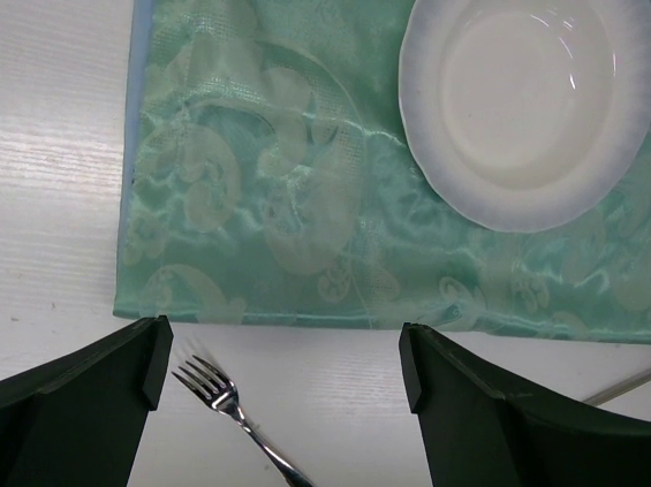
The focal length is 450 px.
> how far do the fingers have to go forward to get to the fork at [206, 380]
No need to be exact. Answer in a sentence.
The remaining forward travel before the fingers are even with the fork at [206, 380] is 0.08 m.
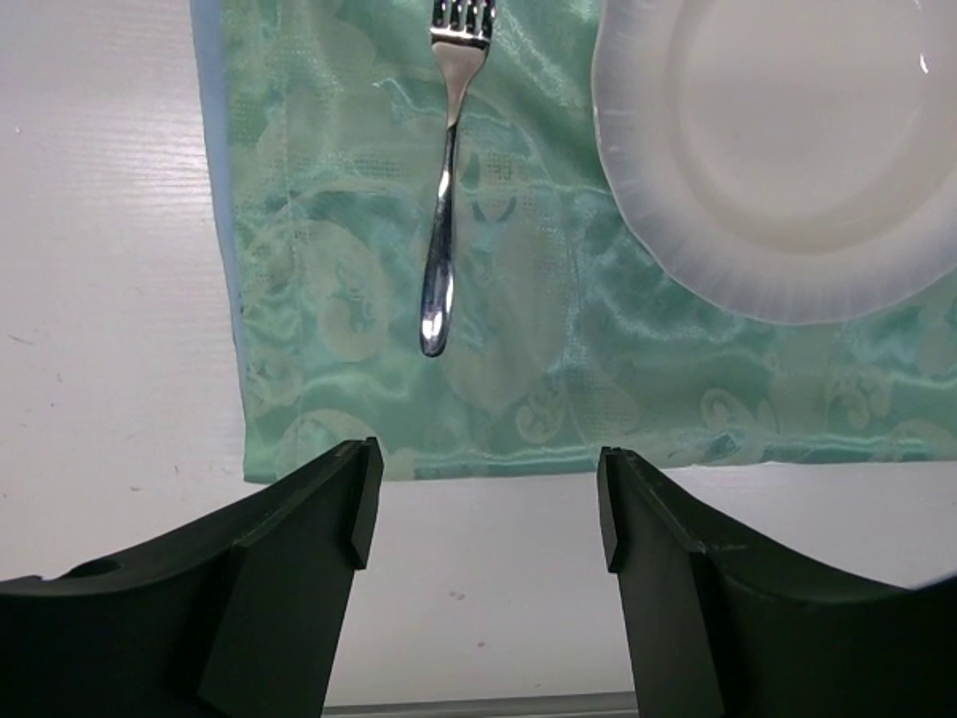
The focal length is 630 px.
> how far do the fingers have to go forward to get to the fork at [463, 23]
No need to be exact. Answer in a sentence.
The remaining forward travel before the fingers are even with the fork at [463, 23] is 0.21 m.
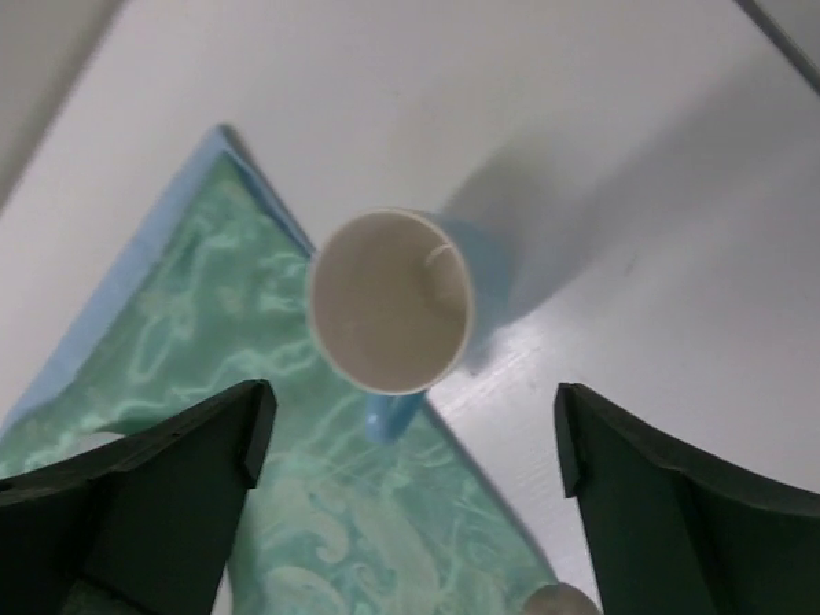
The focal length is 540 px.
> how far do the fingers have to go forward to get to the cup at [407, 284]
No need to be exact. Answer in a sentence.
The remaining forward travel before the fingers are even with the cup at [407, 284] is 0.14 m.
